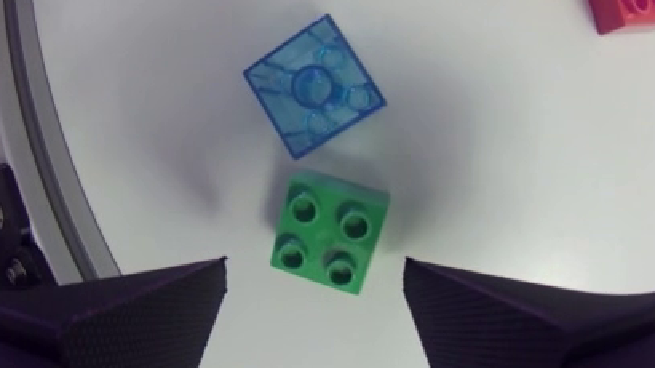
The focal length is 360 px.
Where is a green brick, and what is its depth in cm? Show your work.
Location: (333, 231)
Opposite edges: (280, 216), (375, 245)
Span in the image = √((375 - 280)² + (245 - 216)²) = 99 px
Real span ≈ 3.1 cm
Depth = focal length · real span / span in the image = 360 · 3.1 / 99 = 11.3 cm
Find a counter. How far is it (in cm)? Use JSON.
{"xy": [543, 192], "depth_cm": 11.2}
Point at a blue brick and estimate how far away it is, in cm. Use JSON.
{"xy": [313, 85], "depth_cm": 10.3}
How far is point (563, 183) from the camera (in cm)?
10.9
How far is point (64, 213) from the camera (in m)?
0.146
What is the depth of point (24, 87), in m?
0.141
